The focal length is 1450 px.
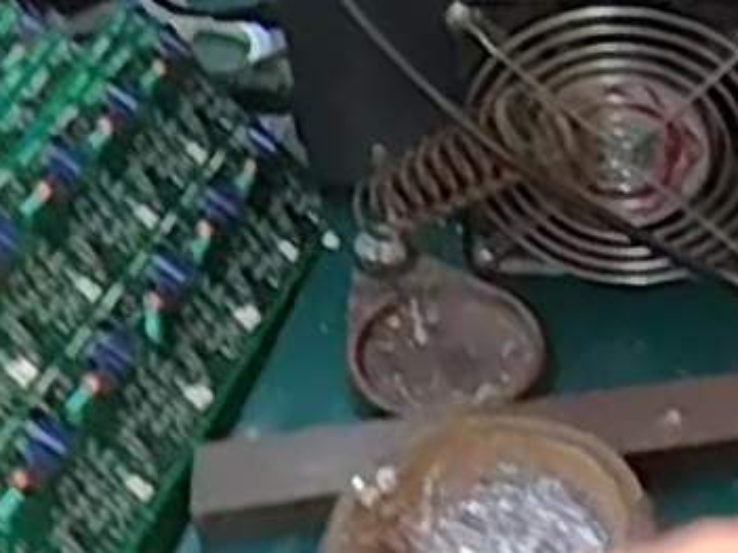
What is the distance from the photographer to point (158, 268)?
0.501 m

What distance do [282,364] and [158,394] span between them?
6.0 centimetres

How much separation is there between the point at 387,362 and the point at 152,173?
0.353ft

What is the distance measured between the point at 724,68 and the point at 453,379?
140 millimetres

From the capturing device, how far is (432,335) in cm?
51.8

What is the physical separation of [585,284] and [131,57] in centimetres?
18.6

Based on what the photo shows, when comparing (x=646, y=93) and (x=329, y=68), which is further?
(x=329, y=68)

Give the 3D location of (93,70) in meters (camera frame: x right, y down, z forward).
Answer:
(-0.100, -0.075, 0.534)

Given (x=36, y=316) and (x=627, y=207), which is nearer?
(x=36, y=316)

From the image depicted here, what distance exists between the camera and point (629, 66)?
477mm

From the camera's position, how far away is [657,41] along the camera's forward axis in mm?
468

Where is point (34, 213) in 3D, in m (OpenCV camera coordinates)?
(-0.107, -0.020, 0.472)

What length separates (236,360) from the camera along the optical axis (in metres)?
0.513

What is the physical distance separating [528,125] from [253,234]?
115 millimetres

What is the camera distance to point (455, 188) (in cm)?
50.6

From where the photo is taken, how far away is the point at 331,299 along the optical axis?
0.540 m

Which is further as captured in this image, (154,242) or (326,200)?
(326,200)

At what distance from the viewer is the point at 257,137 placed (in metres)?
0.567

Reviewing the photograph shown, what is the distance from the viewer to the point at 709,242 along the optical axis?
20.16 inches

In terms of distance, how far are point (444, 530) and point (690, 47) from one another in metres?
0.174

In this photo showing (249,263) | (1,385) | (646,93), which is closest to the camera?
(1,385)

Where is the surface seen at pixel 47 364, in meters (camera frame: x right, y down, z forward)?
(-0.098, 0.027, 0.450)

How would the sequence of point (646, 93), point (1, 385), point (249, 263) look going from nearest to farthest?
1. point (1, 385)
2. point (646, 93)
3. point (249, 263)
